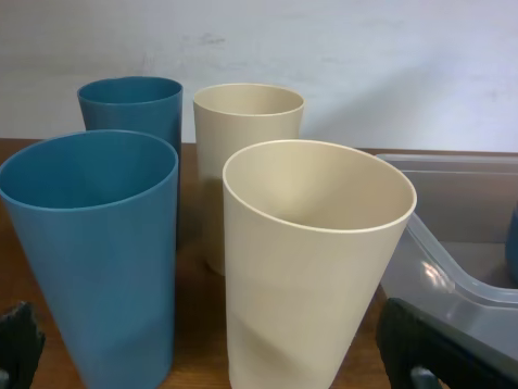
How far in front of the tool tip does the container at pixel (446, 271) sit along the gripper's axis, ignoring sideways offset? 0.108 m
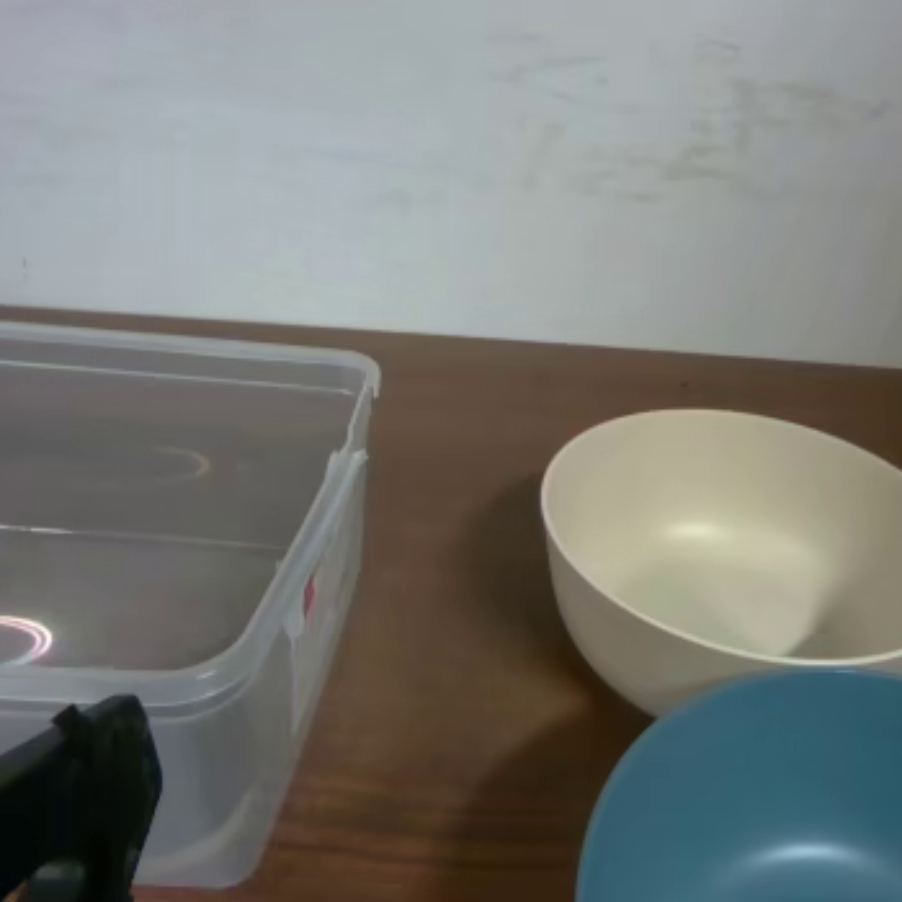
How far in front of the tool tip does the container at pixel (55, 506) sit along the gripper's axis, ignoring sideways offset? 0.253 m
